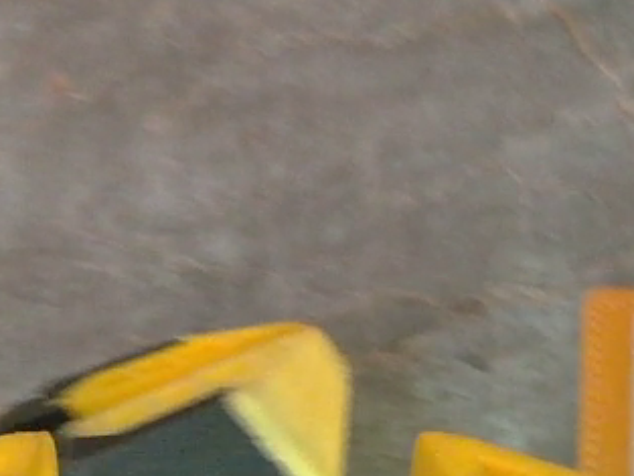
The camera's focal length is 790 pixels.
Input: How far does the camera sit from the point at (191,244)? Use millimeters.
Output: 280 mm
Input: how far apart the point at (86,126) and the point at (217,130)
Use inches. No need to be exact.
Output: 3 in
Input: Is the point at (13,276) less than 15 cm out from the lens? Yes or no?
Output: no
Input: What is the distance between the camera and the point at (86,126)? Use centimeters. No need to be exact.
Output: 33 cm
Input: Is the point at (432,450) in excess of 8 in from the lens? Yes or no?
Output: no
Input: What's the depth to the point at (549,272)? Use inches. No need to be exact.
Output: 8 in
